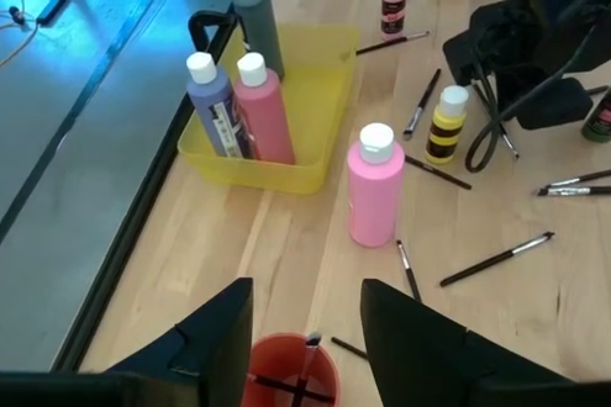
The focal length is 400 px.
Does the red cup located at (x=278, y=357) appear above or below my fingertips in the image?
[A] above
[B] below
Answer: [B]
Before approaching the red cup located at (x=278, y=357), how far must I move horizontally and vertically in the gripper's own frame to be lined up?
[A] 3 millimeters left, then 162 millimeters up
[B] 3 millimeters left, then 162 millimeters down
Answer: [B]
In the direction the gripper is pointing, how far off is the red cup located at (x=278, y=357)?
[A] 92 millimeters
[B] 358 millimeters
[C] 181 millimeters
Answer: [C]
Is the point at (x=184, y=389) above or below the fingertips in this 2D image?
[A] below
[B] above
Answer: [A]
